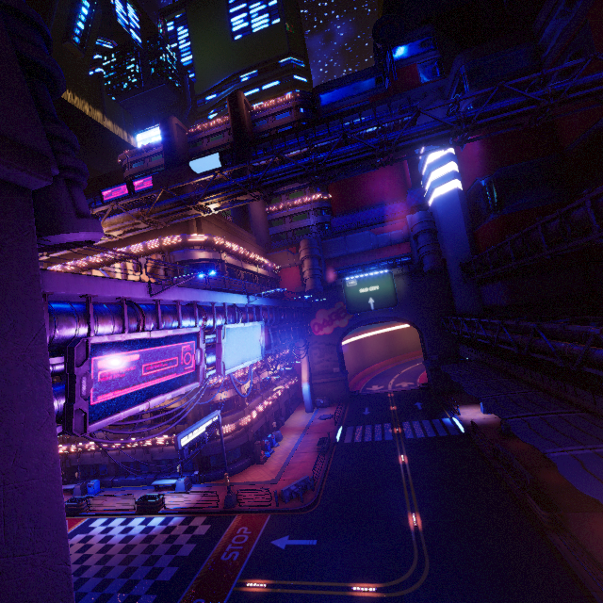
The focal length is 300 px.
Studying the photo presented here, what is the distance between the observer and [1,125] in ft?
26.1

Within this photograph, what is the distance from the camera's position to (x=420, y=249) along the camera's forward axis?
4159 cm

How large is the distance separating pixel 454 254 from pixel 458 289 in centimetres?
486

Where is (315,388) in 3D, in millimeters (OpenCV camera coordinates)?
(2128, 13577, 46969)

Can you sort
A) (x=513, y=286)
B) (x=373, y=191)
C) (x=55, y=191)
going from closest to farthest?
(x=55, y=191) < (x=513, y=286) < (x=373, y=191)

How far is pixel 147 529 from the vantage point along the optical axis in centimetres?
2231

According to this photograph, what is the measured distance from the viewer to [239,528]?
2064cm

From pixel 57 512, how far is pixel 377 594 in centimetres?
1445

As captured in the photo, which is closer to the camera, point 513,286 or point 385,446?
point 385,446

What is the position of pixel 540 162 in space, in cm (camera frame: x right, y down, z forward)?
(2612, -1520, 3297)

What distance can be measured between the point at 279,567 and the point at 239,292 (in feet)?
82.7

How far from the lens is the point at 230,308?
2189cm

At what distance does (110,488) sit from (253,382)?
1690 centimetres

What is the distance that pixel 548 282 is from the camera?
31625 mm

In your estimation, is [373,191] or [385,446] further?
[373,191]

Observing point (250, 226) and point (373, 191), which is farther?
point (373, 191)

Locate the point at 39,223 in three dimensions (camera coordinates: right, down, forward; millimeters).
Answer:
(-8220, -2435, 9445)

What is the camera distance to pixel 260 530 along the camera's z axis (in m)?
20.0

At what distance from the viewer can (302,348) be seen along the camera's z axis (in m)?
46.3

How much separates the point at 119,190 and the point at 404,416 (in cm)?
6701

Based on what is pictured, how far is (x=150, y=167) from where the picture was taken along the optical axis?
67375 mm

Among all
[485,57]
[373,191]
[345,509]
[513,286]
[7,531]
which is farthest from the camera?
[373,191]

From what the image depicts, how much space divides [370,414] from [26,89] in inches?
1599
